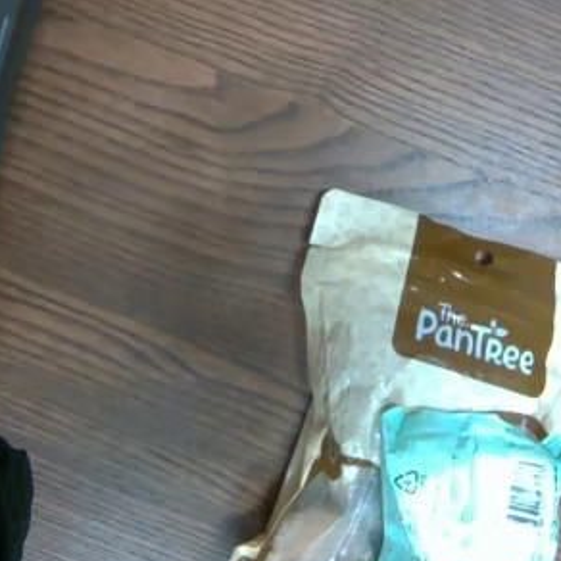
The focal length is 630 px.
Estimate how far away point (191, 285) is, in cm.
29.1
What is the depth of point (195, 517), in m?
0.295
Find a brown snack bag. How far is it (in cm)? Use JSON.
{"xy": [458, 325], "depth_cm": 25.8}
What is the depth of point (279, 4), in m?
0.286
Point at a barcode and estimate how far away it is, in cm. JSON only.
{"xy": [531, 475], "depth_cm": 23.8}
